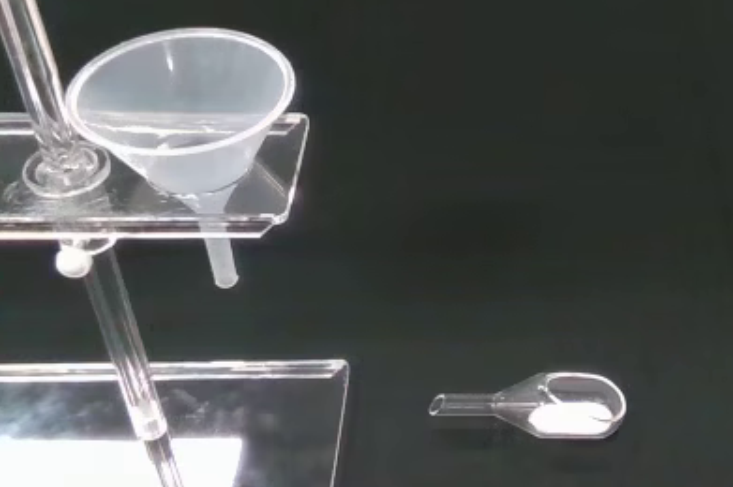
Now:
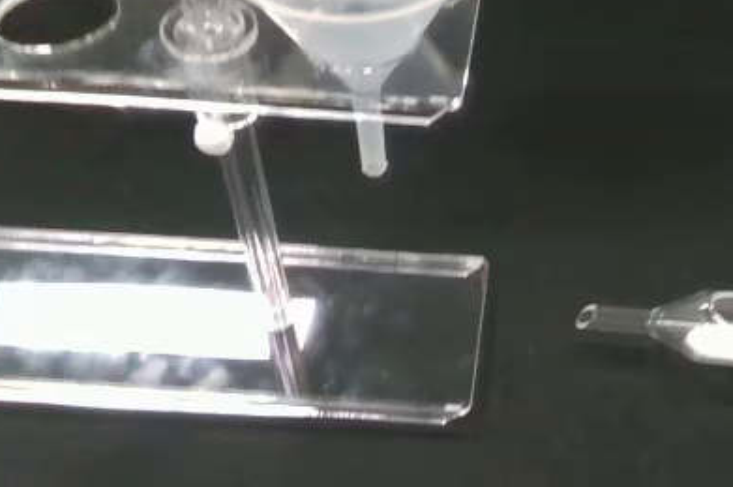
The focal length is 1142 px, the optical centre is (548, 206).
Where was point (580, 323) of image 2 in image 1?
[432, 410]
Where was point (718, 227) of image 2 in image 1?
[562, 316]
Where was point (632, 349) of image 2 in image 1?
[483, 431]
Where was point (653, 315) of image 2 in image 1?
[495, 399]
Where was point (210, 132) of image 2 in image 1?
[70, 257]
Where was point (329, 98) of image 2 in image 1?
[175, 220]
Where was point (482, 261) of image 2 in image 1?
[344, 362]
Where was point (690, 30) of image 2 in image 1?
[539, 143]
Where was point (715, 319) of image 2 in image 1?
[551, 398]
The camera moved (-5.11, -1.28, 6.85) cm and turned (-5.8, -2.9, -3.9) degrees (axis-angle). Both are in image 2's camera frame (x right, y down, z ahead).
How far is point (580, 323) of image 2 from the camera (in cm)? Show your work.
Same point in image 1: (432, 410)
Lens distortion: small
Corrected for the turn = (432, 410) rotated by (5.8, 2.9, 3.9) degrees = (482, 286)
Disparity in x = 482 - 580 = -98 px
Pixels from centre = 482 - 548 = -66 px
Depth = (focal length * move right - pixels from centre * move ahead) / disparity = (1142 * (-5.11) - (-66) * 6.85) / (-98) = (-5835.62 - (-452.1)) / (-98) = -5383.52 / (-98) = 54.9 cm
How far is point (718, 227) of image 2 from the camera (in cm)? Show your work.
Same point in image 1: (562, 316)
Lens distortion: small
Corrected for the turn = (562, 316) rotated by (5.8, 2.9, 3.9) degrees = (616, 203)
Disparity in x = 616 - 718 = -102 px
Pixels from centre = 616 - 548 = 68 px
Depth = (focal length * move right - pixels from centre * move ahead) / disparity = (1142 * (-5.11) - 68 * 6.85) / (-102) = (-5835.62 - 465.8) / (-102) = -6301.42 / (-102) = 61.8 cm
